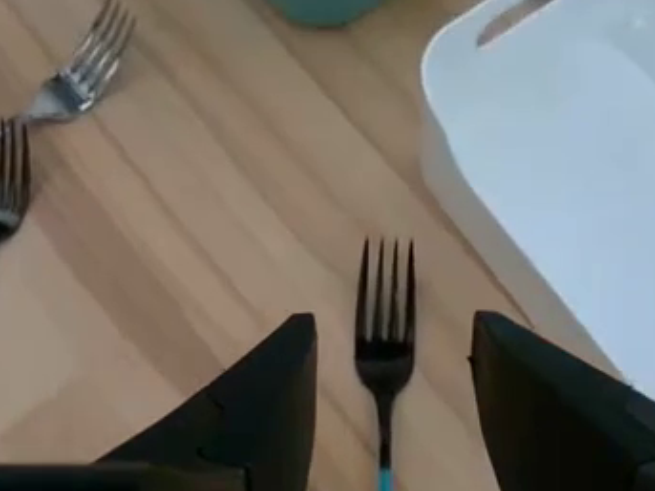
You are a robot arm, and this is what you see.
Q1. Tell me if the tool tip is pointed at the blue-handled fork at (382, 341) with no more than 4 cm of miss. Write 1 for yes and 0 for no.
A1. 0

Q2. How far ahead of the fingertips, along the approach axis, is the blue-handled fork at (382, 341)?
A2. 13.8 cm

